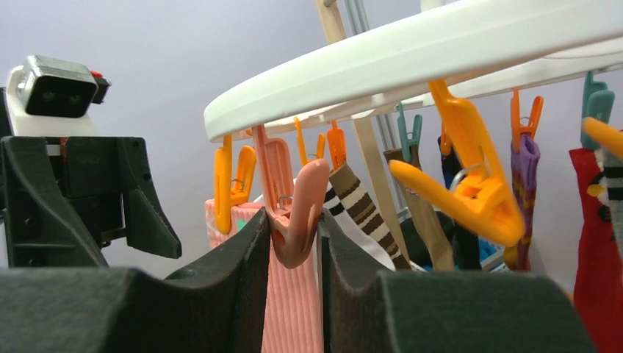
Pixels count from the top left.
Which sits in front relative to the camera, the salmon-pink clip at 294,213 or the point at 572,286? The salmon-pink clip at 294,213
Which is at a greater distance from the camera, the point at 542,244 or the point at 198,222? The point at 198,222
Quick check: how far is the salmon-pink clip at 294,213 from the point at 542,244? 66.6 cm
